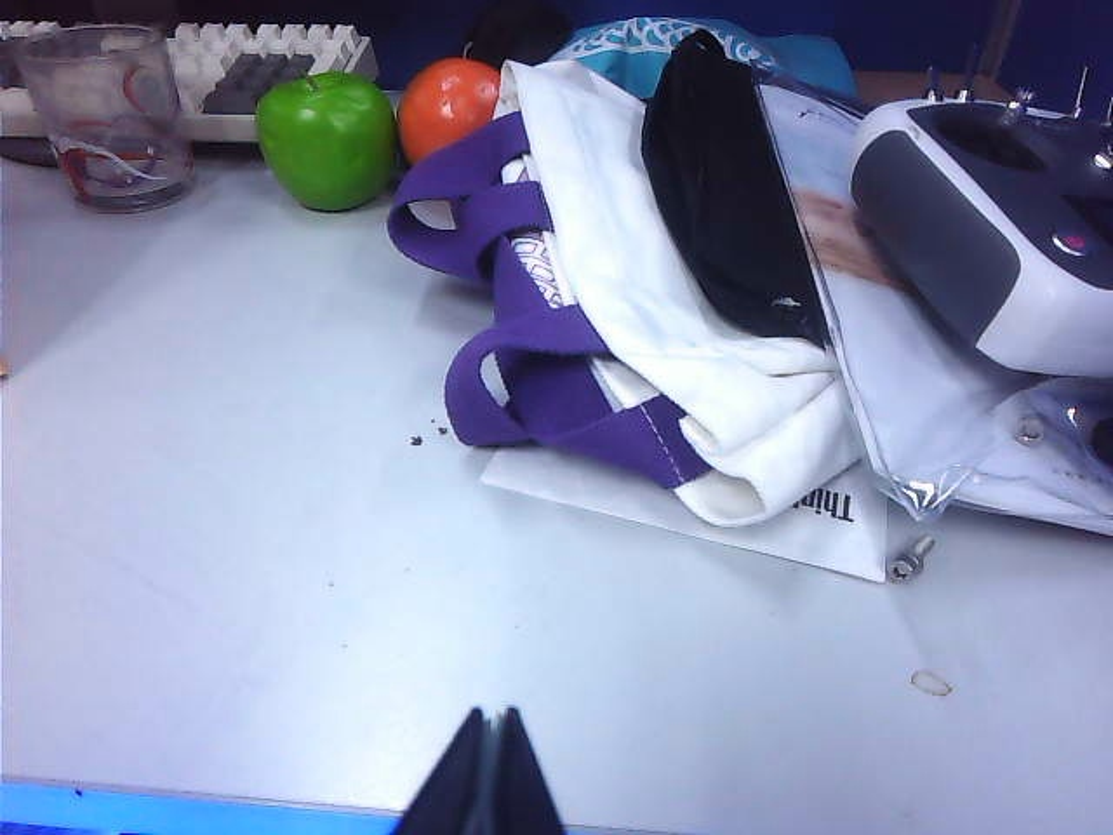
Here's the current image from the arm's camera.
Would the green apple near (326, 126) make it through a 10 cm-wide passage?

yes

